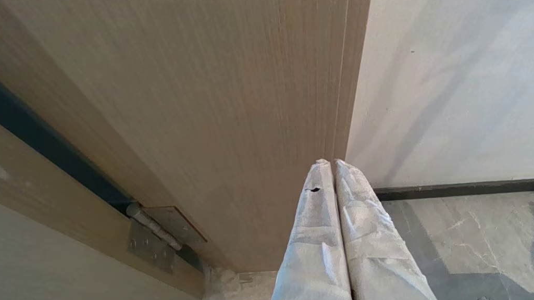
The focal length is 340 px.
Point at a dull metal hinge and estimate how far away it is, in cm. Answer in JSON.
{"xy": [148, 247], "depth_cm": 48.5}
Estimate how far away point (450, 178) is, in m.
0.757
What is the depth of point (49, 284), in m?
0.517
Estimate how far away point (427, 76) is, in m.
0.465
